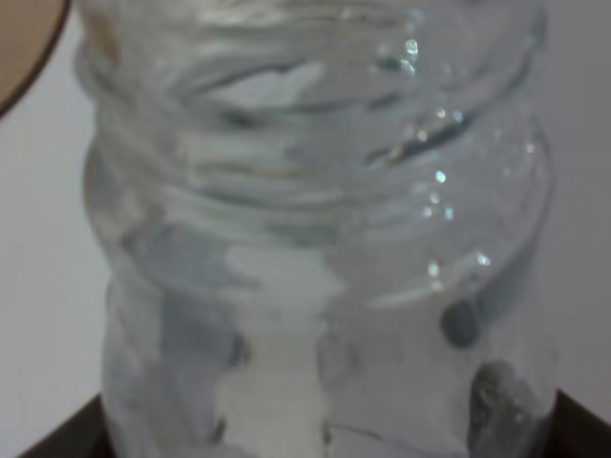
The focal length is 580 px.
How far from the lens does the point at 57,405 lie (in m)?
0.265

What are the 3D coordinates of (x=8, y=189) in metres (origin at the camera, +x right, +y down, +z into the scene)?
(-0.105, -0.014, 0.206)

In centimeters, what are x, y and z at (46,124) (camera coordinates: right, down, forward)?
(-9.5, -3.8, 21.3)

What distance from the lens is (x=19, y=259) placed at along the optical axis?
220mm

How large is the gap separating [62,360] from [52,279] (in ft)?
0.140

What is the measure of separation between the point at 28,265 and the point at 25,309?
0.062ft

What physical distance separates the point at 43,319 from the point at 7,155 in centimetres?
7.4

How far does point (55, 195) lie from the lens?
0.226 metres

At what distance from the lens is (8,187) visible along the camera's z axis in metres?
0.206

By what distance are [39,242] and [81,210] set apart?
2.3 centimetres

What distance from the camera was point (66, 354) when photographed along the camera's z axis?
0.852 ft

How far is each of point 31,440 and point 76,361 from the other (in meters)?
0.037

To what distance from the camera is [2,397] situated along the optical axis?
0.233 m

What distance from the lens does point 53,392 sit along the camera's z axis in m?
0.260

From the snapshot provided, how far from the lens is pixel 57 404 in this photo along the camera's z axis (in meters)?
0.265

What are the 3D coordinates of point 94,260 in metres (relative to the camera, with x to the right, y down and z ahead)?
(-0.094, 0.014, 0.258)

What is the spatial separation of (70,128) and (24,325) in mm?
80

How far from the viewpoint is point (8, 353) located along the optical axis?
0.750 ft
